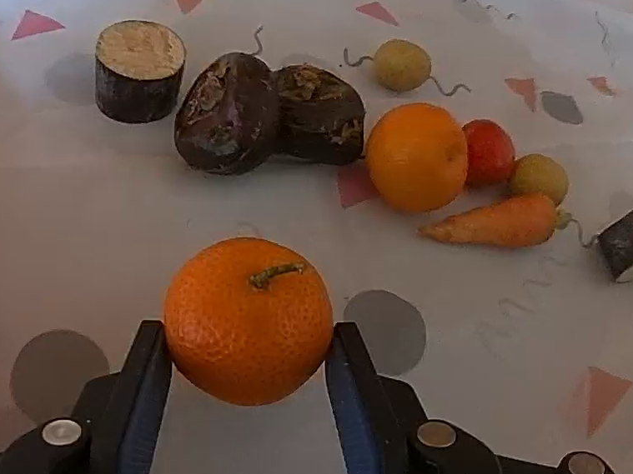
Suppose the tangerine at (248, 322) slid a tiny bit left within the picture. Would its on-screen distance from the tomato at (490, 152) grow?
Answer: Yes
Imagine a barrier running down the right edge of the frame. Which would be nearer to it sideways, the tangerine at (248, 322) or the carrot?
Answer: The carrot
Was the camera aimed too far left to have the tomato at (490, 152) centred?
Answer: Yes
For which would a laser rangefinder at the camera measure a shorter light flight time: the tangerine at (248, 322) or the carrot?
Answer: The tangerine
Scanning the photo from top to bottom, which of the tangerine at (248, 322) or the carrot would you reach first?
Answer: The carrot
